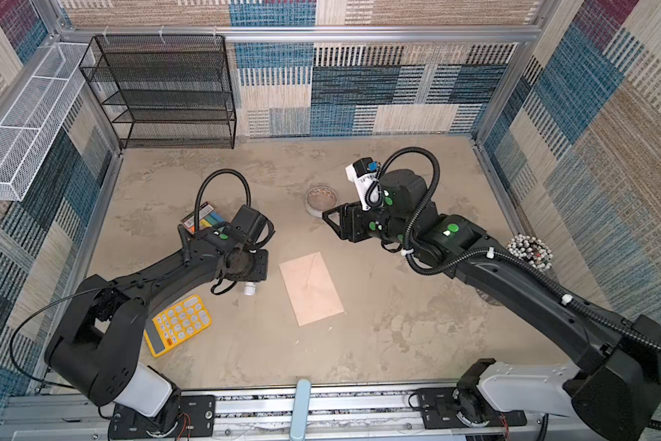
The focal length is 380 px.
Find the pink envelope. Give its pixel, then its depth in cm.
(312, 292), 90.1 cm
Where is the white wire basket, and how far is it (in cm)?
(2, 170), 71.1 cm
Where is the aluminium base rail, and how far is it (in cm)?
(349, 425), 74.1 cm
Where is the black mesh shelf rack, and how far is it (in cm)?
(162, 90), 111.3 cm
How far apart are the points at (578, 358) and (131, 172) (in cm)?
110.2
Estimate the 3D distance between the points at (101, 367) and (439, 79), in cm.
106.5
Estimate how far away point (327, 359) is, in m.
0.82
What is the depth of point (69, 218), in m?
1.00
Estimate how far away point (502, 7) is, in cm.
93.4
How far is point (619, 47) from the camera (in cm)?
73.8
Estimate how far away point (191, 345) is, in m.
0.84
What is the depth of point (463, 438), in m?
0.72
